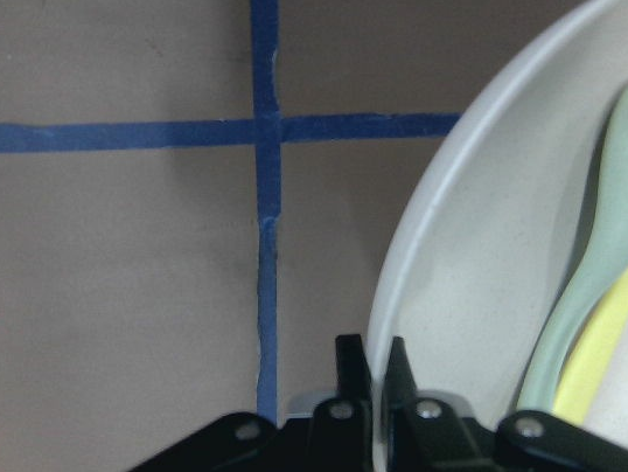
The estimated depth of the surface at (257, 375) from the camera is 26.6 cm.
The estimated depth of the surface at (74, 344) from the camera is 24.1 cm.
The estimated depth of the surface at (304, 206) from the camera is 23.3 cm.
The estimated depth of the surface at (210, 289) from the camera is 24.2 cm.
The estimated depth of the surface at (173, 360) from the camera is 25.4 cm.
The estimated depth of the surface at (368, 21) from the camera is 20.5 cm.
